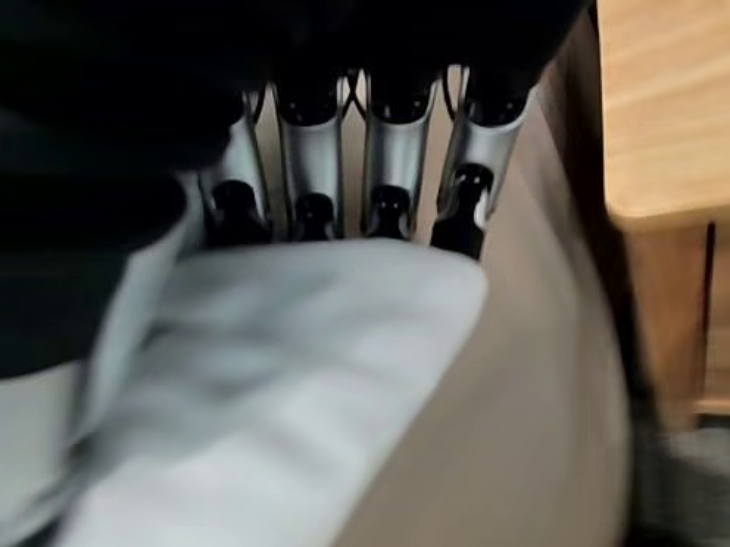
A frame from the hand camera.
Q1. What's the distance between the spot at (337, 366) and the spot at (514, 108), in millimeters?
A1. I get 80 mm.

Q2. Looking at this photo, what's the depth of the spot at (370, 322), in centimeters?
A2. It's roughly 10.0 cm from the lens.

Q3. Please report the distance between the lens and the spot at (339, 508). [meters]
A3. Somewhere near 0.089 m.

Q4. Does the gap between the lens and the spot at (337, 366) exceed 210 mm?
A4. Nope

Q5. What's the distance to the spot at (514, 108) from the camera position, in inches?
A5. Maybe 4.8 in.

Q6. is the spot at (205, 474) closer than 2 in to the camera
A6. Nope

